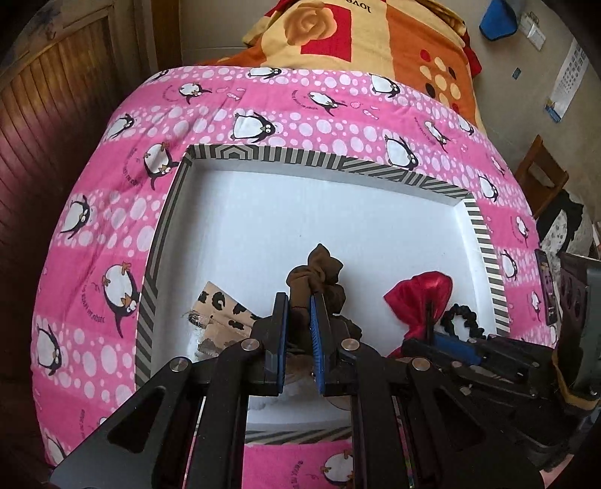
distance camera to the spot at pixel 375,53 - 29.5 cm
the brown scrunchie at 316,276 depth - 13.2 cm
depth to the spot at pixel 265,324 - 9.5 cm
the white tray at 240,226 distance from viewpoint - 19.5 cm
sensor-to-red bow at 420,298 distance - 14.3 cm
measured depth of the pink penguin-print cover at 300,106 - 26.8 cm
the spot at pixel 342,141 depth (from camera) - 25.8 cm
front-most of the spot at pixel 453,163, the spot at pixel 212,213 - the spot at pixel 212,213
